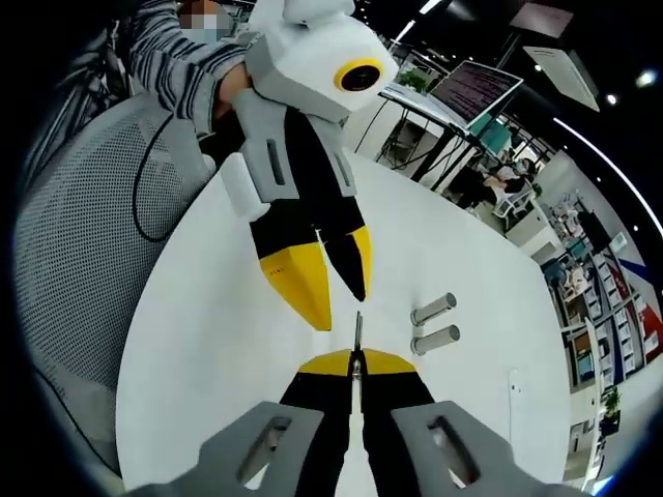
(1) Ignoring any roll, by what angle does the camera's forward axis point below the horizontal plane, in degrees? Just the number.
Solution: 49
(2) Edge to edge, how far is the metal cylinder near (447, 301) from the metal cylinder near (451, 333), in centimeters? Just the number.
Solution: 1.9
